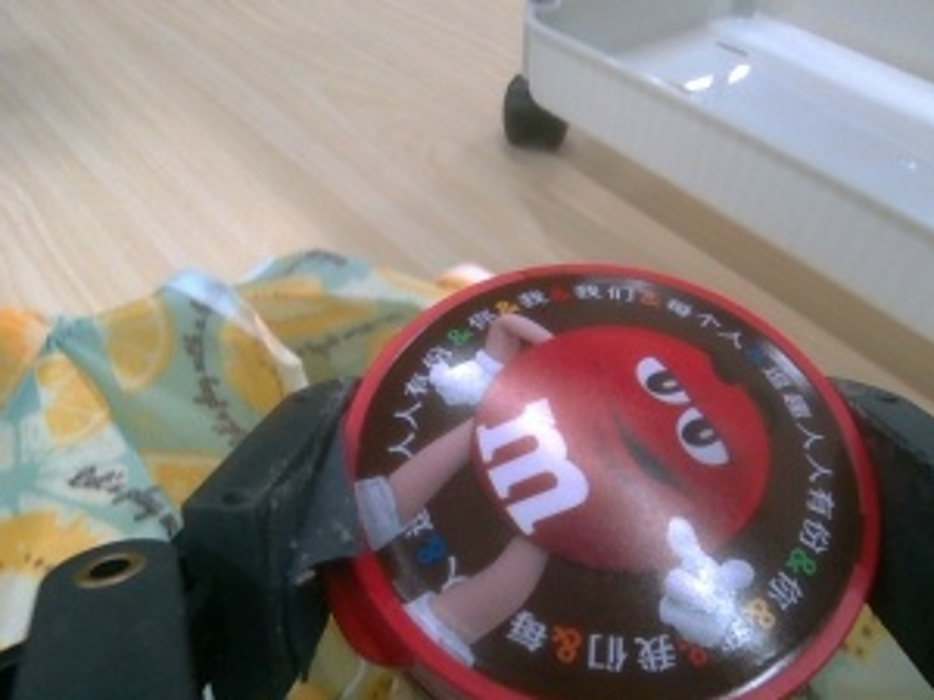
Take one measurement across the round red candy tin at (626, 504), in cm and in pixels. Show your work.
Actual size ≈ 6.1 cm
Edge pixels: (359, 504), (876, 504)
Apparent size = 876 − 359 = 517 px
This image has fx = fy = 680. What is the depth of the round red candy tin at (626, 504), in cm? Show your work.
Distance = focal length × actual size / apparent size = 680 × 6.1 / 517 = 8.0 cm
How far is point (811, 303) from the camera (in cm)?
28.1
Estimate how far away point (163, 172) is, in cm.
32.8
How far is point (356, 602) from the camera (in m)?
0.073
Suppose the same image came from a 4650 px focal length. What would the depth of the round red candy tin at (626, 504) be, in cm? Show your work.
Distance = focal length × actual size / apparent size = 4650 × 6.1 / 517 = 54.9 cm
